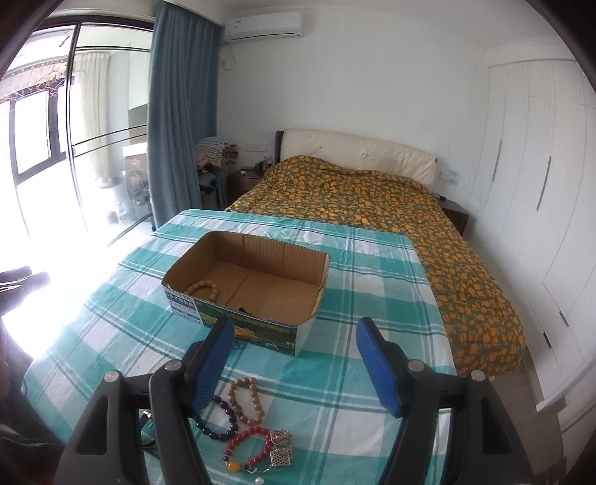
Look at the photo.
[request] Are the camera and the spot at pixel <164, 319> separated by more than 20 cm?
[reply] yes
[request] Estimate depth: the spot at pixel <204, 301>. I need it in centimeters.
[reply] 35.2
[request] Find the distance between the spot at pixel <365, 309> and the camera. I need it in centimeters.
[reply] 46.0
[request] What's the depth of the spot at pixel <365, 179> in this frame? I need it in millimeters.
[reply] 2001
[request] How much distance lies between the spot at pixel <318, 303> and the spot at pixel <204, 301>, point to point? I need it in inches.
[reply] 7.4
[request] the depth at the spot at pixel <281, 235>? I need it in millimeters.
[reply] 697
